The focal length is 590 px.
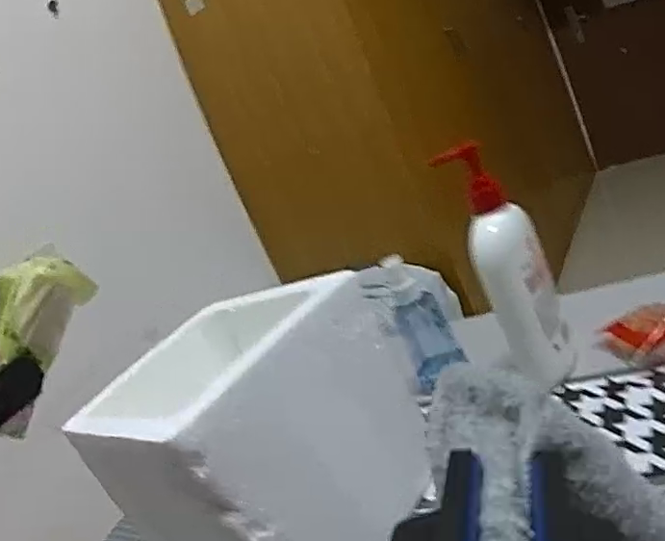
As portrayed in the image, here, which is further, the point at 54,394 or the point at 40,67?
the point at 40,67

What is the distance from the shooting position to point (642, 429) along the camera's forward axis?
1.105 ft

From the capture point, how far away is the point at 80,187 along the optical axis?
4.613 feet

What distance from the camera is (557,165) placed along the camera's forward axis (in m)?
2.861

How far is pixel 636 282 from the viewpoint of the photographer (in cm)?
51.6

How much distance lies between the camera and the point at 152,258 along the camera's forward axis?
1.546 m

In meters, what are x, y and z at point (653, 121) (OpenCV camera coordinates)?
(2.024, -1.018, 3.341)

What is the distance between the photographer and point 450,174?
1.745 meters

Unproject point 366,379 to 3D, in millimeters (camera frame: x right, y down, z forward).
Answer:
(21, 69, 374)

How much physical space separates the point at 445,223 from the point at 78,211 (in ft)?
3.279

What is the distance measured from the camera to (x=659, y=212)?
2.570 metres

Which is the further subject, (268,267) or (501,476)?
(268,267)

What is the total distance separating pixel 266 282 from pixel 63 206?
28.92 inches

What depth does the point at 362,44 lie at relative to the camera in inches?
58.06

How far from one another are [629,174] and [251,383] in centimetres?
360.6

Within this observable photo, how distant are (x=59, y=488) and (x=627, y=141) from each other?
370.4 cm
